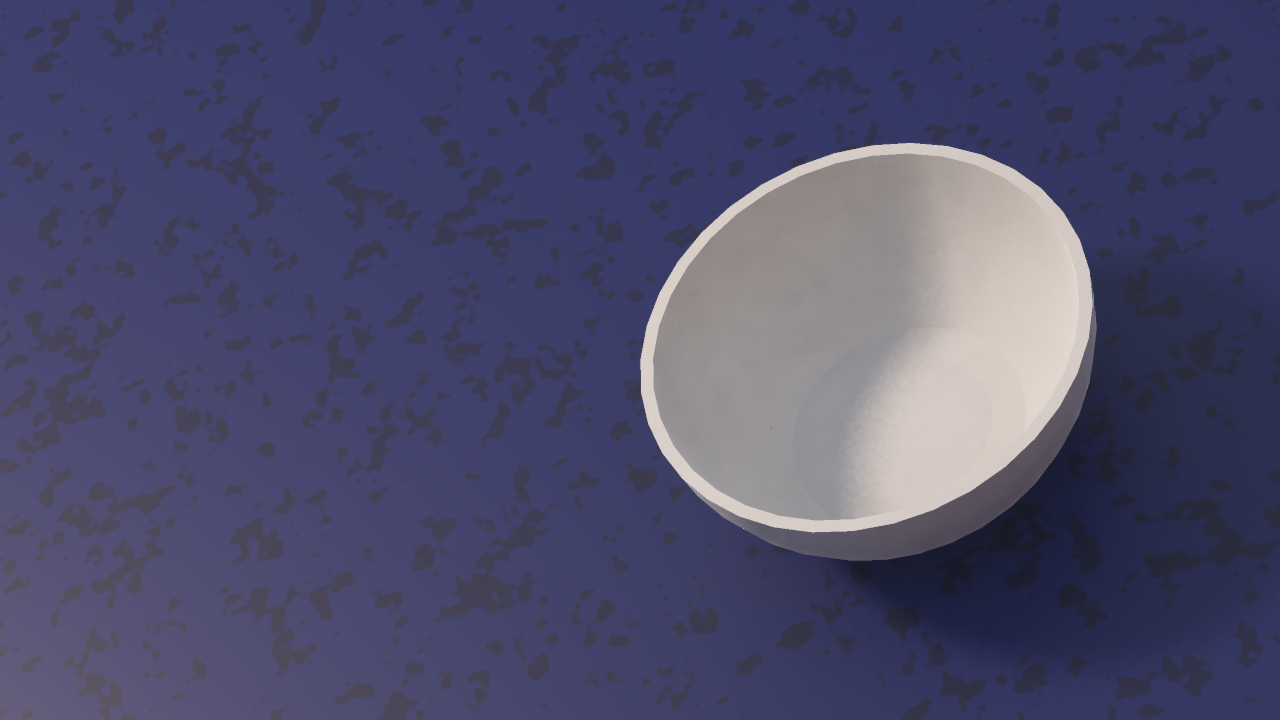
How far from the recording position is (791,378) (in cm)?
96.8

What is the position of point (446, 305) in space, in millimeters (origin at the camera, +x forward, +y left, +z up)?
(1024, 48, 14)

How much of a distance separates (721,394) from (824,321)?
0.033 metres

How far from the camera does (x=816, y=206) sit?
961mm

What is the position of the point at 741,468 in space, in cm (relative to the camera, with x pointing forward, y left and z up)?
(94.9, -2.3, -2.5)

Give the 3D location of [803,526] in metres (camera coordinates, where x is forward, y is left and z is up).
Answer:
(0.899, -0.036, -0.036)

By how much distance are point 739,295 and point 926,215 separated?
0.047 m

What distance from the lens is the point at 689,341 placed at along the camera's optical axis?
953 millimetres

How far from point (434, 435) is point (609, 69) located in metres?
0.112

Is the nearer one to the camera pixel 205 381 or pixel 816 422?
pixel 816 422

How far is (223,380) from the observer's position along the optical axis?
1.033 meters

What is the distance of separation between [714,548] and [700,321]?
5.3 cm

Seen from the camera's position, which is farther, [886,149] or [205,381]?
[205,381]

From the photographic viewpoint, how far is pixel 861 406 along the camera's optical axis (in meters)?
0.962

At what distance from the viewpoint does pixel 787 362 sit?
3.177 feet

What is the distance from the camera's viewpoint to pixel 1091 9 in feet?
3.322

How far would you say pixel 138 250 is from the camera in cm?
106.7

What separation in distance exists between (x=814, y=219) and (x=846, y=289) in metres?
0.019

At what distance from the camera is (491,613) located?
96.7 cm

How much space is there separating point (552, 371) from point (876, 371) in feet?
0.277

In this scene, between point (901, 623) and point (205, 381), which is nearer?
point (901, 623)
